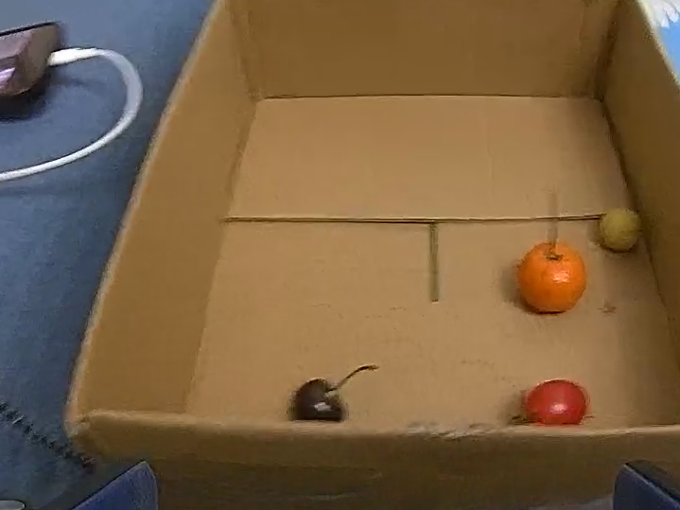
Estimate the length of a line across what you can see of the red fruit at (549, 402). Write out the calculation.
Physical span ≈ 3.3 cm
Edges: (521, 402), (588, 402)
Apparent span = 588 - 521 = 67 px
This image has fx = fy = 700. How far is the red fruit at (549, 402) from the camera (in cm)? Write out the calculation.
Depth = focal length * physical span / apparent span = 700 * 3.3 / 67 = 34.5 cm
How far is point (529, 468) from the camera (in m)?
0.26
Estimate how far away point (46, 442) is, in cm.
29.8
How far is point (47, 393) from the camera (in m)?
0.30
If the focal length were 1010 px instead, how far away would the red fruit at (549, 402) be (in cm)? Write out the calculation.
Depth = focal length * physical span / apparent span = 1010 * 3.3 / 67 = 49.7 cm
